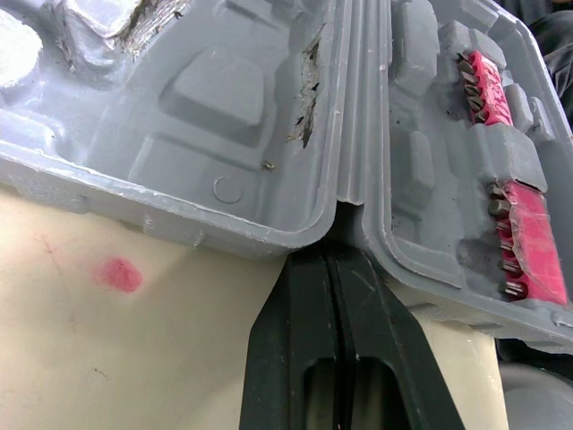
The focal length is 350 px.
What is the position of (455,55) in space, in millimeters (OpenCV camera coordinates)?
(81, -76, 169)

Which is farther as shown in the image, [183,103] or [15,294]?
[183,103]

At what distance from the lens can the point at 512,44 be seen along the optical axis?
20.3 cm

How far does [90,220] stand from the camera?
0.271 feet

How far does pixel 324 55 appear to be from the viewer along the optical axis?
0.117m

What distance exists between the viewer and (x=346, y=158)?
0.097 meters

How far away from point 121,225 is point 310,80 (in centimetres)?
7.6

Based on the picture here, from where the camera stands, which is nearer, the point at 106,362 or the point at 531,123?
the point at 106,362

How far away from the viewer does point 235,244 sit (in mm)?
82

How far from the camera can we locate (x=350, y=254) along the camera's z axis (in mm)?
83

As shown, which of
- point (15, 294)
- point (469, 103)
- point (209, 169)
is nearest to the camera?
point (15, 294)

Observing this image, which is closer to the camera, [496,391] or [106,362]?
[106,362]

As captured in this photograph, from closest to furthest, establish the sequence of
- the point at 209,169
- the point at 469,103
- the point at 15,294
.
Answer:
the point at 15,294 < the point at 209,169 < the point at 469,103

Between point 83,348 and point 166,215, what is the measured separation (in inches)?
1.26

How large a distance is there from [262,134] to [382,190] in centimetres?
3.9

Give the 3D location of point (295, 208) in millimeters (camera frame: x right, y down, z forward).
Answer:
(2, -1, 92)

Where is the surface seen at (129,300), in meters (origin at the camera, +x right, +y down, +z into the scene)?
(-0.035, 0.020, 0.079)

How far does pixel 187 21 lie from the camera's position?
0.364 ft

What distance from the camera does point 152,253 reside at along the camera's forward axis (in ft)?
0.280

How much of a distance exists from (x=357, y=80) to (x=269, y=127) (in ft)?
0.108

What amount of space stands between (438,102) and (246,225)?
0.385 feet

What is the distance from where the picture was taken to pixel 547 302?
0.111m

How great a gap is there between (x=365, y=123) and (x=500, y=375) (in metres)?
0.103
